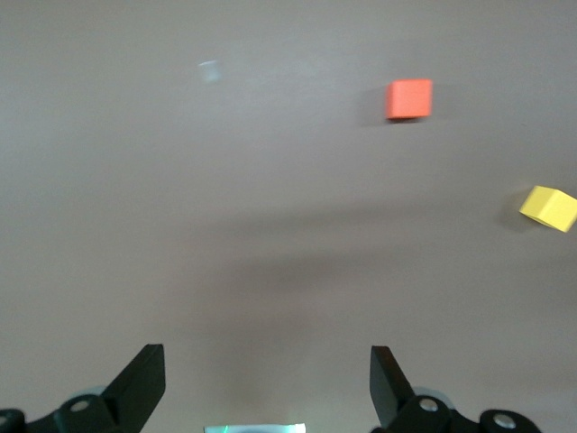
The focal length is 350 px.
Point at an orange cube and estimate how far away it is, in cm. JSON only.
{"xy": [408, 97], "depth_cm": 48.3}
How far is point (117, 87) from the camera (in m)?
0.529
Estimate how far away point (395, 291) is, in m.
0.599
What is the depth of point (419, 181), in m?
0.554
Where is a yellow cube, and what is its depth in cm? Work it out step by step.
Pixel: (549, 207)
Edge pixels: (542, 225), (560, 190)
Apparent size = sqrt((560 - 542)^2 + (225 - 190)^2) = 39 px
Physical size ≈ 5.6 cm
Depth = focal length * physical size / apparent size = 350 * 5.6 / 39 = 50.3 cm
